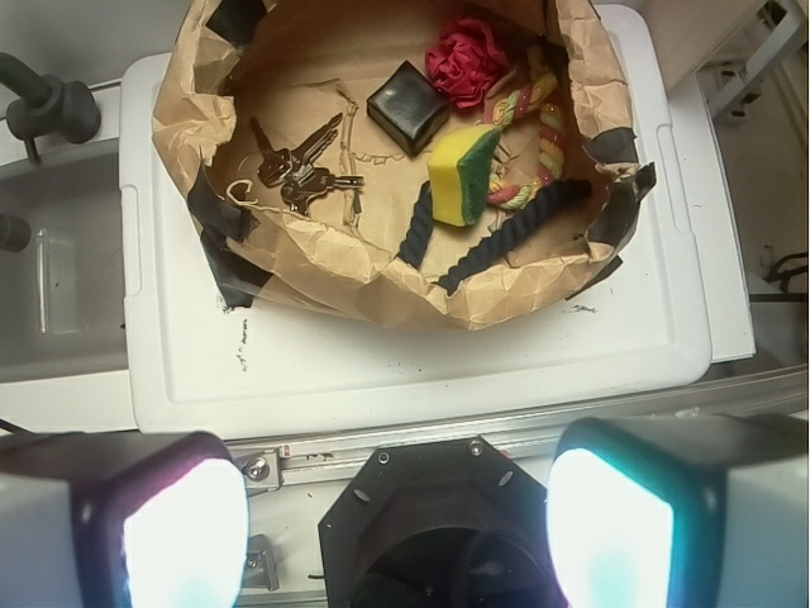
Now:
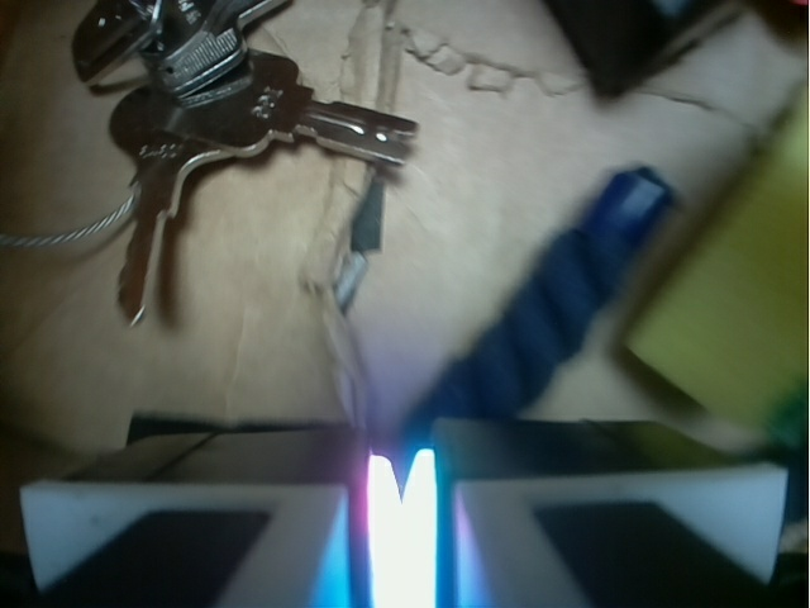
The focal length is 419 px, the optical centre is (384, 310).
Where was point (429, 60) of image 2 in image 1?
[362, 159]
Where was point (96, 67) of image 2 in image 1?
[271, 179]
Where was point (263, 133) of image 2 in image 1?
[325, 187]
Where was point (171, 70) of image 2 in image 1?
[296, 177]
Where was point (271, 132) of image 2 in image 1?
[327, 187]
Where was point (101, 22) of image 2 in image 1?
[269, 167]
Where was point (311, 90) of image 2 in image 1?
[334, 174]
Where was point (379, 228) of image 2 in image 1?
[360, 206]
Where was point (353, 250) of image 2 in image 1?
[355, 212]
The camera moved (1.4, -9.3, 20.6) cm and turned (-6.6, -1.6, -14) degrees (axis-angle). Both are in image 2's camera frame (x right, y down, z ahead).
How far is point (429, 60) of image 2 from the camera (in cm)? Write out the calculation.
Match in image 1: (362, 159)
Lens distortion: small
Corrected for the turn = (362, 159) rotated by (6.6, 1.6, 14) degrees = (418, 103)
Disparity in y = 103 - 60 = 43 px
Pixels from centre = 103 - 310 = -207 px
Depth = (focal length · move down - pixels from centre · move ahead) / disparity = (419 · (-9.3) - (-207) · 20.6) / 43 = (-3896.7 - (-4264.2)) / 43 = 367.5 / 43 = 8.5 cm
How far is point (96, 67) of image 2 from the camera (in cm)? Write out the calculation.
Match in image 1: (271, 179)
Lens distortion: too large to triangulate
Depth by eye ≈ 7.8 cm
